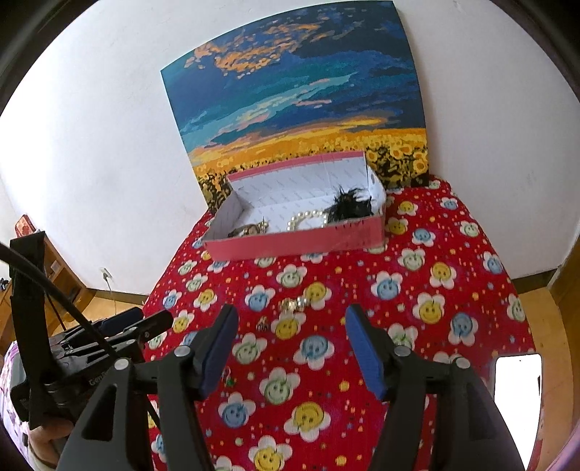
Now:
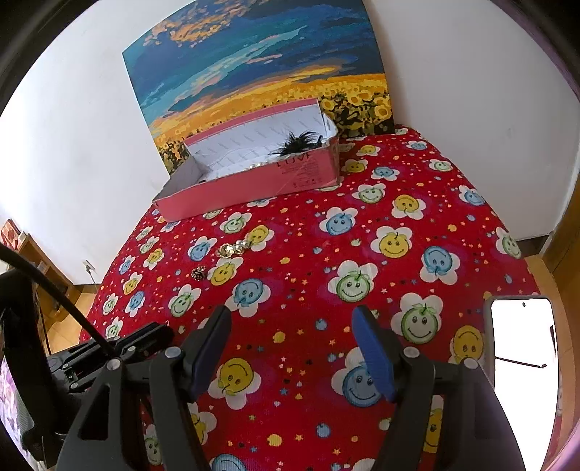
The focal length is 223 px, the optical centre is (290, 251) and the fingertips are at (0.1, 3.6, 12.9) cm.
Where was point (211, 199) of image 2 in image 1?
[264, 248]
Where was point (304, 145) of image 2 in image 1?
[354, 203]
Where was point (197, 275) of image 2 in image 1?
[262, 327]
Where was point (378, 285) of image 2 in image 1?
[418, 346]
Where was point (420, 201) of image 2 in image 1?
[452, 269]
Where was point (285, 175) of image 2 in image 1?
[340, 237]
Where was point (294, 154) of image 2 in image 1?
[351, 219]
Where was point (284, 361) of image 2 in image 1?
[348, 403]
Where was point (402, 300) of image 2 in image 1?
[434, 357]
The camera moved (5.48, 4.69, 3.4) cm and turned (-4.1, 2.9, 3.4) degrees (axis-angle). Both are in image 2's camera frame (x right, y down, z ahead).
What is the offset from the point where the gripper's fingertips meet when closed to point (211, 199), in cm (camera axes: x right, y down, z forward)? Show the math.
Match in image 1: (264, 248)
Lens distortion: too large to triangulate
Estimated depth ≈ 28.6 cm
Right of the camera ≈ -10.8 cm
Down from the camera ≈ -7.1 cm
Offset = (right, down, depth) - fingertips = (-10.8, -7.1, 28.6) - (0.1, 3.6, 12.9) = (-10.9, -10.7, 15.7) cm
Between the fingers? no
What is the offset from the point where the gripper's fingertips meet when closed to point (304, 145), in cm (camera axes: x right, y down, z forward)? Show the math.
Match in image 1: (354, 203)
Lens distortion: too large to triangulate
Estimated depth ≈ 27.9 cm
Right of the camera ≈ 1.8 cm
Down from the camera ≈ -14.4 cm
Offset = (right, down, depth) - fingertips = (1.8, -14.4, 27.9) - (0.1, 3.6, 12.9) = (1.7, -18.0, 15.0) cm
Between the fingers? no
